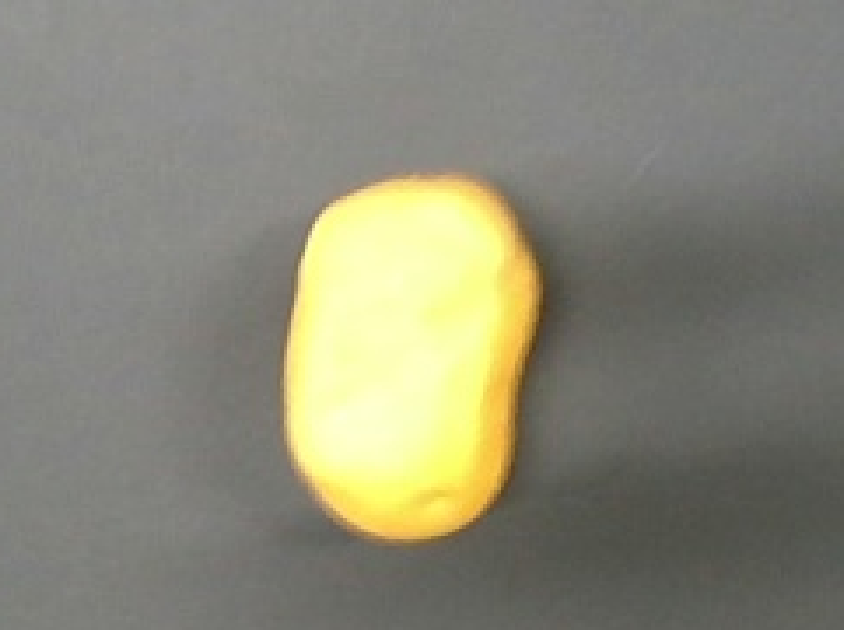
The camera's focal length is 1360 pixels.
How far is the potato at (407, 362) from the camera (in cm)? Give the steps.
Physical size ≈ 9.1 cm
Opposite edges: (378, 536), (438, 177)
Size in the image = √((438 − 378)² + (536 − 177)²) = 364 px
Depth = focal length × physical size ÷ size in the image = 1360 × 9.1 ÷ 364 = 34.0 cm
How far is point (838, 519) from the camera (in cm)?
37.4
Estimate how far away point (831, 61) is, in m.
0.34
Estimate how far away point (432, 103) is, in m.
0.35
